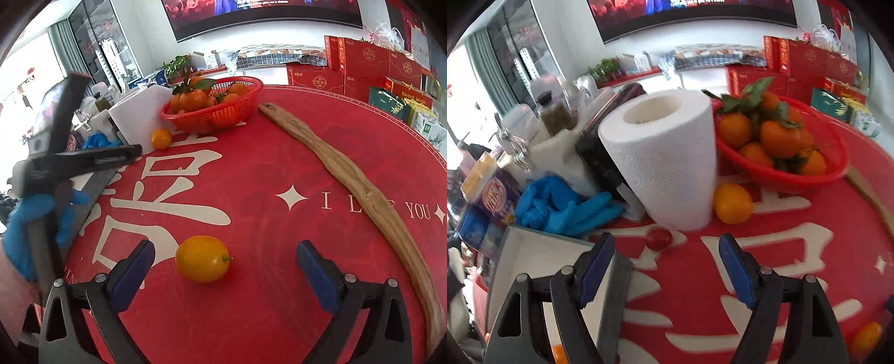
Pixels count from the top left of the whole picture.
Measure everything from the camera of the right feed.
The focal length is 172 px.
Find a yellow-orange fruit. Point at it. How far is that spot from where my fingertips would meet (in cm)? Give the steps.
Where the fingertips would meet: pixel (666, 236), depth ≈ 13.1 cm
Yellow-orange fruit: pixel (732, 203), depth ≈ 12.8 cm
Ahead = object depth − fingertip depth = 12.8 − 13.1 = -0.3 cm
Right of the fingertips ≈ 5.3 cm
Down from the fingertips ≈ -2.5 cm
Distance = √(ahead² + right² + down²) = √((-0.3)² + 5.3² + (-2.5)²) = 5.9 cm
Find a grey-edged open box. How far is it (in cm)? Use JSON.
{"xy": [539, 252], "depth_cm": 16.9}
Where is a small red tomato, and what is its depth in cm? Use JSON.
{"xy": [658, 238], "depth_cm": 13.8}
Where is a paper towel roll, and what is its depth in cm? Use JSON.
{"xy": [667, 159], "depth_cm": 9.7}
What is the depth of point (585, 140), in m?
0.133
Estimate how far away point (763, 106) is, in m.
0.128
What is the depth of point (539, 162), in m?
0.146
